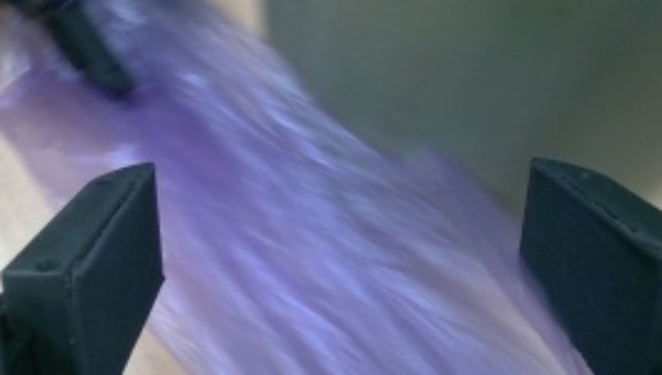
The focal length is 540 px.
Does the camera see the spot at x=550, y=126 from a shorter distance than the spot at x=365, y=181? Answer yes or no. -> Yes.
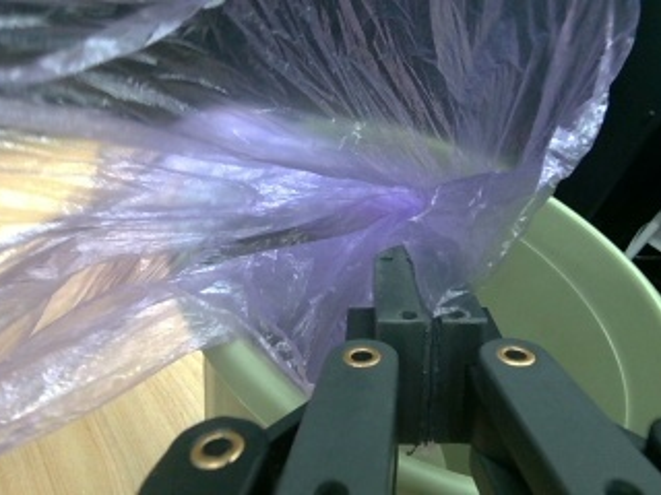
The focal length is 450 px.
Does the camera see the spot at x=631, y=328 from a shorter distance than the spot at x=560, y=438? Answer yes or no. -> No.
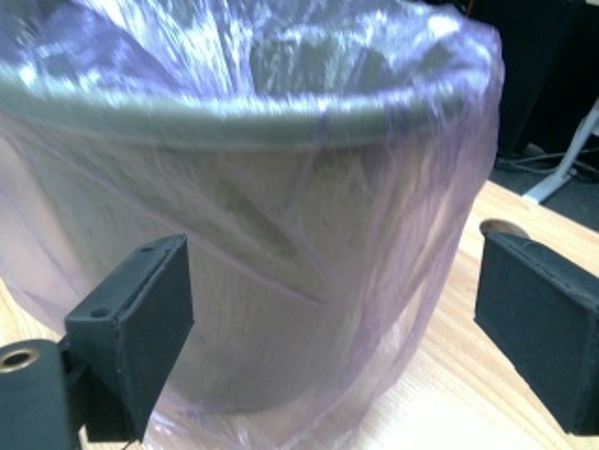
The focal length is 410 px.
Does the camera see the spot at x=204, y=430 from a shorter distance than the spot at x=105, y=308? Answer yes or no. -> No.
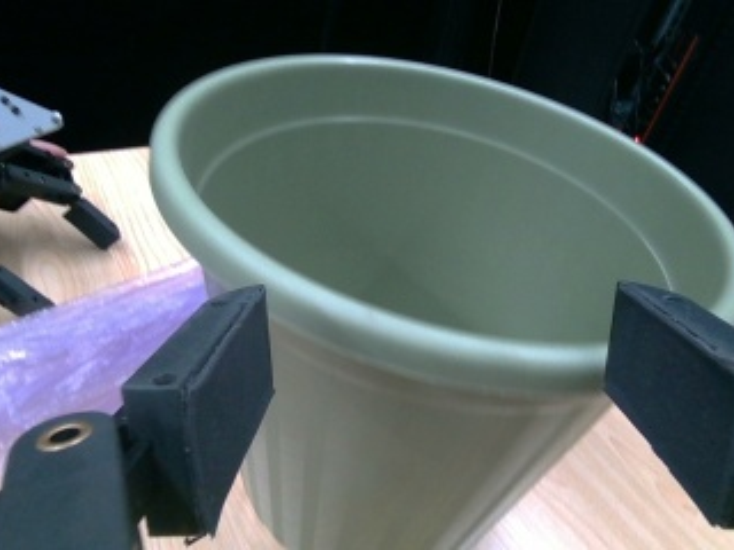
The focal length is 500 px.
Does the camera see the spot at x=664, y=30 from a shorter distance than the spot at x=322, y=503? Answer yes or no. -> No.
